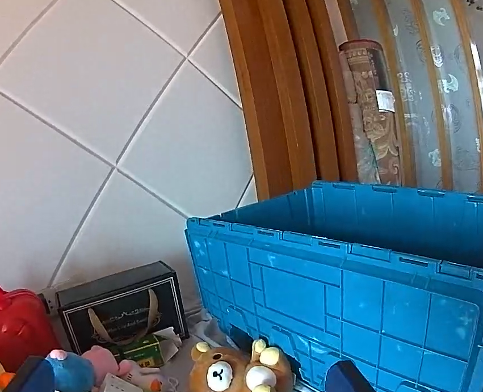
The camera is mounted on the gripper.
distance from camera to the brown teddy bear plush located at 237,381?
A: 0.30 m
B: 0.49 m
B: 0.49 m
distance from camera to pixel 341,94?
A: 1.30 m
B: 0.66 m
C: 2.59 m
A: 1.30 m
distance from camera to pixel 399,139?
A: 0.91 m
B: 1.56 m
B: 1.56 m
